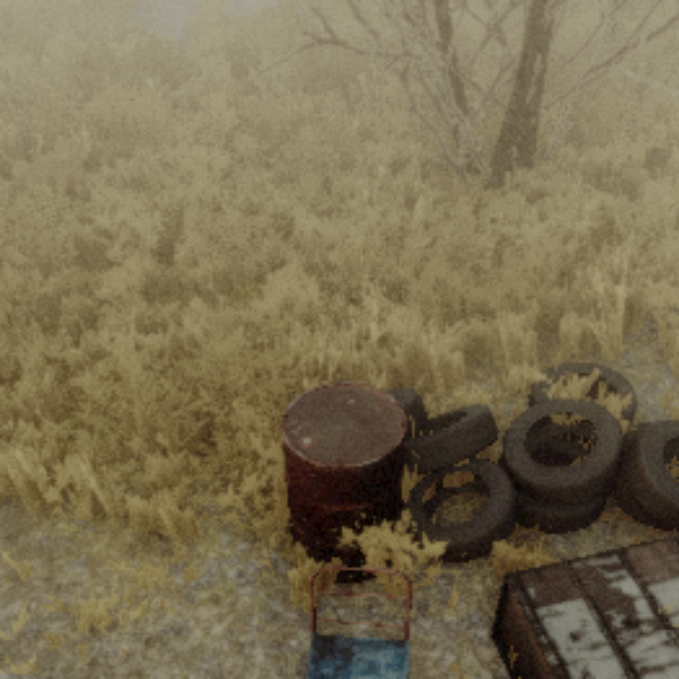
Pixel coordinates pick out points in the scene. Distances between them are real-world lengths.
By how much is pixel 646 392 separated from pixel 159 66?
644 cm

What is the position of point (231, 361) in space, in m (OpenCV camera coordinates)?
(-0.65, 0.16, 4.88)

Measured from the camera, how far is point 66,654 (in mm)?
3833

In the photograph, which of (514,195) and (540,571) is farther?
(514,195)

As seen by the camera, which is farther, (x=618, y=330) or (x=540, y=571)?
(x=618, y=330)

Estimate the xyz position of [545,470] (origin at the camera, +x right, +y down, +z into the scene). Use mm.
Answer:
(1031, 694, 4266)

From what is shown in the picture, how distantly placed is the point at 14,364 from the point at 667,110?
5.95m

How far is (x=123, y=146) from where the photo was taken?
822 centimetres

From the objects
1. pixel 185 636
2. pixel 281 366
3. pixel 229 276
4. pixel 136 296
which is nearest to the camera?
pixel 185 636

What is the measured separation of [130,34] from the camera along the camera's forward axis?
33.1 ft

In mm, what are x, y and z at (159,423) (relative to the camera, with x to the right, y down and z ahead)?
(-1121, 540, 5018)

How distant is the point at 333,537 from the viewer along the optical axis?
3.95 meters

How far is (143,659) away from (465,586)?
1.66m

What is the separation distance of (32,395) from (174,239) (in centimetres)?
224

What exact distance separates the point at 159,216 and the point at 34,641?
3.53 m

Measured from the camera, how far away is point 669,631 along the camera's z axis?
11.0 ft

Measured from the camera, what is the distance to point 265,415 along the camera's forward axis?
4486 millimetres

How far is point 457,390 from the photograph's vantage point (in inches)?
215

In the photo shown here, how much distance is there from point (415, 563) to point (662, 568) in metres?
1.21

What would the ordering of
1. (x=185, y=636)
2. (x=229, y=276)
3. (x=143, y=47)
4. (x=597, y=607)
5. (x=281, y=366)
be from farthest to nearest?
(x=143, y=47) > (x=229, y=276) > (x=281, y=366) > (x=185, y=636) > (x=597, y=607)

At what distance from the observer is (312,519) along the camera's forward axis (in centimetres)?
392

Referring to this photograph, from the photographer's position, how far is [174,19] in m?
11.6

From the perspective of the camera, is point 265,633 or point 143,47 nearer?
point 265,633
